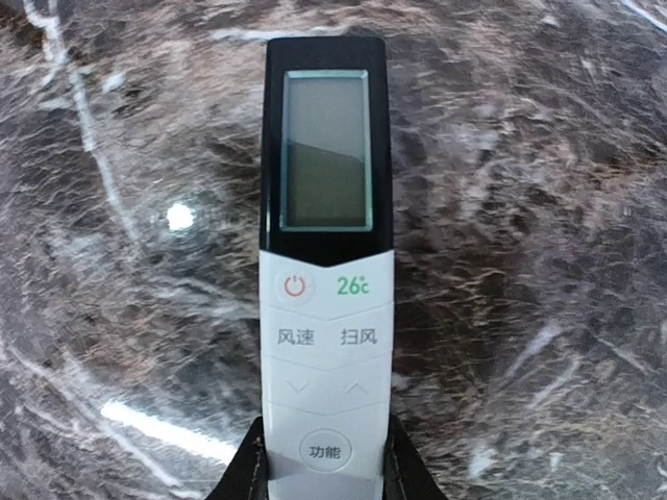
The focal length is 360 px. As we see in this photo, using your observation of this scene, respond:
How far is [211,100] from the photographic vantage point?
10.2 centimetres

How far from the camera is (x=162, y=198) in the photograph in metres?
0.103

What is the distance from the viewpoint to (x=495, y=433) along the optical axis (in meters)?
0.095

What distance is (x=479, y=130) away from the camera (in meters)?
0.096

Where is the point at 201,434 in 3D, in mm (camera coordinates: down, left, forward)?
(60, 40, 102)

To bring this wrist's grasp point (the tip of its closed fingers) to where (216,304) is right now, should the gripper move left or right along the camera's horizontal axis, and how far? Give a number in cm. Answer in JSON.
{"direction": "left", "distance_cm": 3.2}

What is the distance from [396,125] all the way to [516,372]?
0.083m

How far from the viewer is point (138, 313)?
0.104m

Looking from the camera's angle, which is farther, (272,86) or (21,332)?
(21,332)

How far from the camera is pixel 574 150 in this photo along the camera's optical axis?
3.68 inches

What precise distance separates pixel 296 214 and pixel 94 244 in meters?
0.080

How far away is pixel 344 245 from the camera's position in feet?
0.233

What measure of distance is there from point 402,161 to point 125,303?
0.319 ft

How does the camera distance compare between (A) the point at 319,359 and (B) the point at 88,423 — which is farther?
(B) the point at 88,423

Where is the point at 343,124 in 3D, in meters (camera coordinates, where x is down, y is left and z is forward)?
(-0.026, -0.004, 0.071)

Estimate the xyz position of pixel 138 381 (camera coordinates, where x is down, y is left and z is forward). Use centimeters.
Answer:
(4.4, 6.2, 10.4)

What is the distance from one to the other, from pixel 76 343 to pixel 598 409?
190mm

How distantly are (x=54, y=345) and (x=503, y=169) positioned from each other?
168 mm

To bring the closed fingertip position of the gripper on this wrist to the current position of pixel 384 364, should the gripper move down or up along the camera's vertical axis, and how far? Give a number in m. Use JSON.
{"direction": "up", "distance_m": 0.029}

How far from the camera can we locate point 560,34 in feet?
0.306

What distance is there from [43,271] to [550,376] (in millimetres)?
183

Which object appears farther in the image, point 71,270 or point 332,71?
point 71,270

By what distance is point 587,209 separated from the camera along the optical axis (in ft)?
0.306

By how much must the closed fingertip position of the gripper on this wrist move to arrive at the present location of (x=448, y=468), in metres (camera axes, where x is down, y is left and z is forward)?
(0.018, -0.040, 0.002)

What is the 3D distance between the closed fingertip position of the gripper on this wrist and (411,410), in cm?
2.6
